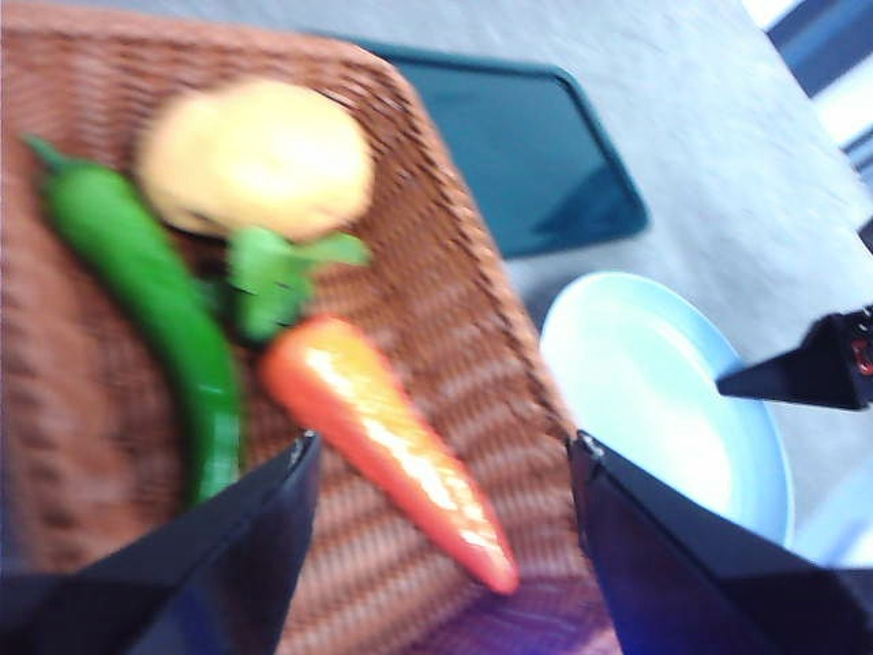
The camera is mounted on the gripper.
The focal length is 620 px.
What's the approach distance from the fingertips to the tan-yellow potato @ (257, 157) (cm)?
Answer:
12.6 centimetres or so.
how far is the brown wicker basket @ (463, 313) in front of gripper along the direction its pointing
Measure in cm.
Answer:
The brown wicker basket @ (463, 313): 15.6 centimetres.
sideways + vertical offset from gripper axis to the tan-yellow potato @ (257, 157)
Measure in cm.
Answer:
To line the gripper up with the tan-yellow potato @ (257, 157) in its own frame, it should move 7.1 centimetres left and 5.0 centimetres up.
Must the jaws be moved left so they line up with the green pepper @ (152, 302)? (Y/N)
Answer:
Y
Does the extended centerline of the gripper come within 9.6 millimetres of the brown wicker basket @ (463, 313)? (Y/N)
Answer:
N
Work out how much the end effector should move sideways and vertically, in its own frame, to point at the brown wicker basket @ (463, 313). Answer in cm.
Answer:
The gripper should go 0.8 centimetres right and 2.2 centimetres down.
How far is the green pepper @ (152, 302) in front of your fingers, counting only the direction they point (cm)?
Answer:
9.0 centimetres along the approach axis.
